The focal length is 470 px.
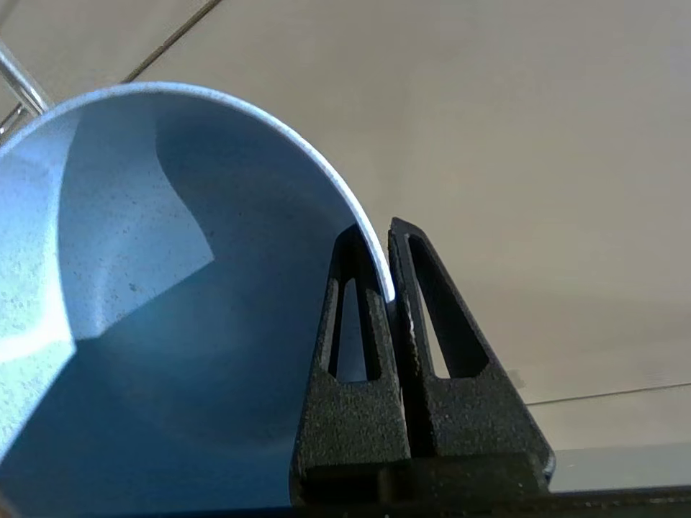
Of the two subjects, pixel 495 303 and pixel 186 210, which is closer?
pixel 186 210

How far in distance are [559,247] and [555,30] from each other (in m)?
0.11

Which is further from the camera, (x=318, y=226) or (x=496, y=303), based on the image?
(x=496, y=303)

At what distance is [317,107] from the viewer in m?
0.25

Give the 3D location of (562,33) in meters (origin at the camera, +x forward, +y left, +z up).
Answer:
(0.199, -0.092, 0.096)

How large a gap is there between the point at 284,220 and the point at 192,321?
55 mm

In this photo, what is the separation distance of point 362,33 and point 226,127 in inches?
4.81

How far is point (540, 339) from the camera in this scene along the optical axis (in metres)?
0.31

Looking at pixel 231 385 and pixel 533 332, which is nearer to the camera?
pixel 231 385

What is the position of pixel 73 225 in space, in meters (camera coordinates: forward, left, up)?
(0.158, 0.092, 0.011)

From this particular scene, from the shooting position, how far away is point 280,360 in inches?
6.53

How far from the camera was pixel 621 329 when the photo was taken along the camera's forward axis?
28.4 centimetres

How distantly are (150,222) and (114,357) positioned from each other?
5.1 cm

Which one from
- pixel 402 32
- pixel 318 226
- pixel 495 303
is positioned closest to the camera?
pixel 318 226

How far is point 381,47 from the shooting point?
0.22 metres

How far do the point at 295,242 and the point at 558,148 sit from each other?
150mm

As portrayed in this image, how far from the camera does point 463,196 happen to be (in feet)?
0.85

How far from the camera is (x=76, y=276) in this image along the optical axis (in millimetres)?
165

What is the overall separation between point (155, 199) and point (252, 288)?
4.5cm

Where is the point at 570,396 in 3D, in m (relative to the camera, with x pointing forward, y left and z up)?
(0.330, -0.159, -0.097)

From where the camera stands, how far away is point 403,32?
0.22m

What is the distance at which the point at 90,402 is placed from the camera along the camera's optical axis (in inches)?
6.28

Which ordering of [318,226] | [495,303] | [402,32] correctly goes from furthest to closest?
[495,303] → [402,32] → [318,226]
